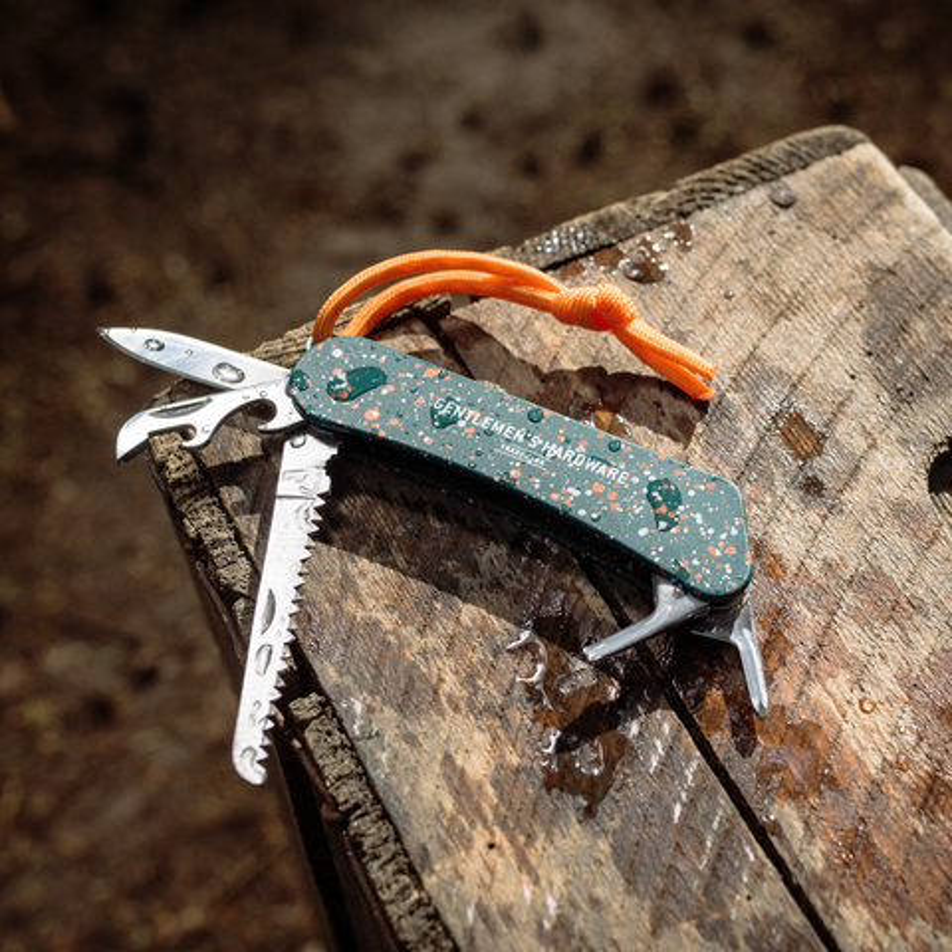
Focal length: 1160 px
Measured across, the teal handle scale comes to 2.1 centimetres.
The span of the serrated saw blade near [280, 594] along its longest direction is 6.6 centimetres.
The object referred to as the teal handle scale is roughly 9.4 centimetres long.
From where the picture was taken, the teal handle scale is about 22.2 centimetres away.
